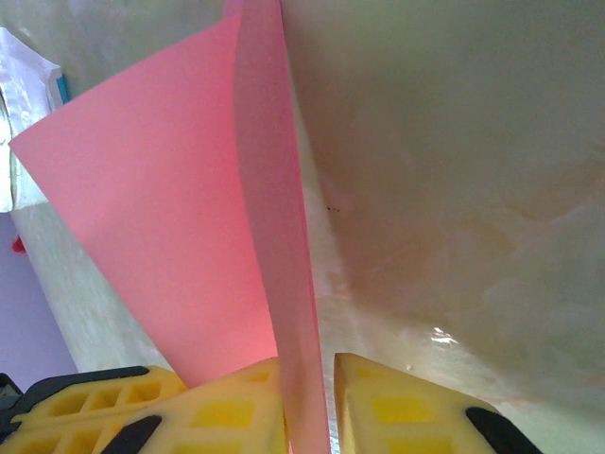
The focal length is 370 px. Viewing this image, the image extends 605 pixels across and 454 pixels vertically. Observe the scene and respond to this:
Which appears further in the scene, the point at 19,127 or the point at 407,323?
the point at 19,127

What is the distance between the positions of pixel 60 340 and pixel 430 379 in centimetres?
69.8

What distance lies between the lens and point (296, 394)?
0.084 meters

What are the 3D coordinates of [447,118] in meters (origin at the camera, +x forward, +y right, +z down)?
(0.078, 0.030, -0.023)

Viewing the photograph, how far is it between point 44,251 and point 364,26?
48.3cm

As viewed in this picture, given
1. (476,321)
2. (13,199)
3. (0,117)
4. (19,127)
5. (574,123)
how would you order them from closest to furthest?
(574,123)
(476,321)
(19,127)
(0,117)
(13,199)

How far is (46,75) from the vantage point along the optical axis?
0.220 meters

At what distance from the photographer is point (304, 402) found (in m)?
0.085

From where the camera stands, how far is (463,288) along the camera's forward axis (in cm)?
8.7

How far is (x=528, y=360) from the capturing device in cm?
8.2

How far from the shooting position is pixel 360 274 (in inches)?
4.25

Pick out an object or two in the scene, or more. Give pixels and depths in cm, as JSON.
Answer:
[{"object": "paper", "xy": [189, 218], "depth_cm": 12.1}]

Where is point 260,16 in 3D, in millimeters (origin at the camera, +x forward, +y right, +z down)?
(97, -12, -56)

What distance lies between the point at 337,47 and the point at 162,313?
0.351ft

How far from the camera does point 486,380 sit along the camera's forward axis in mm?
91

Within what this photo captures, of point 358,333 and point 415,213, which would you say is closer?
point 415,213

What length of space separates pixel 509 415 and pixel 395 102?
0.081m

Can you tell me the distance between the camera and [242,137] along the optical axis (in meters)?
0.097
